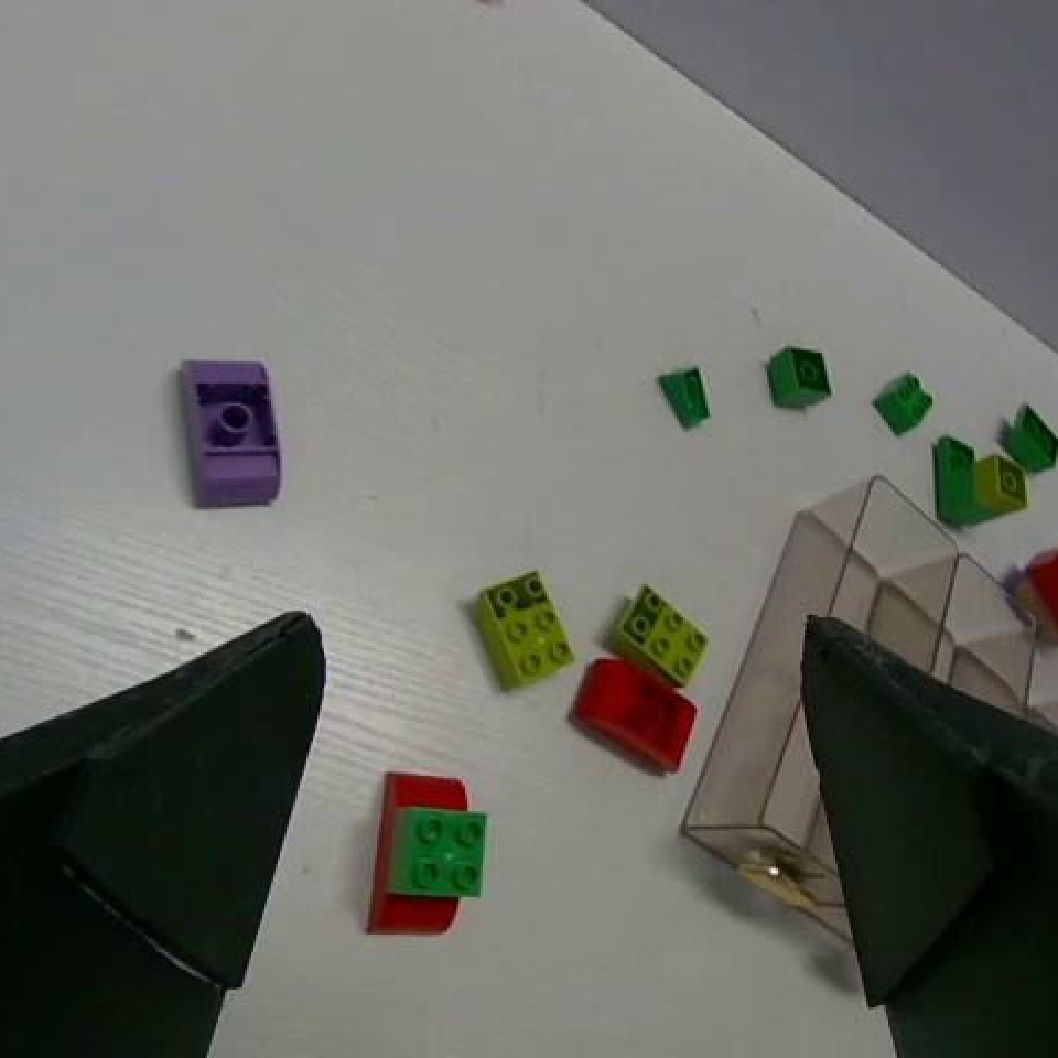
<question>Measure the width of the green brick at column 437, row 854 from the image. Give it in centimetres. Just the number.</question>
<answer>3.5</answer>
<question>From end to end, how long is the purple lego at column 236, row 463, in centimetres? Just the number.</question>
<answer>5.9</answer>
<question>Edge to edge, how wide is the purple lego at column 236, row 463, in centimetres? Just the number.</question>
<answer>3.4</answer>
<question>The small dark green lego at column 799, row 384 — how wide is it in reality, in centimetres? Just the number.</question>
<answer>3.8</answer>
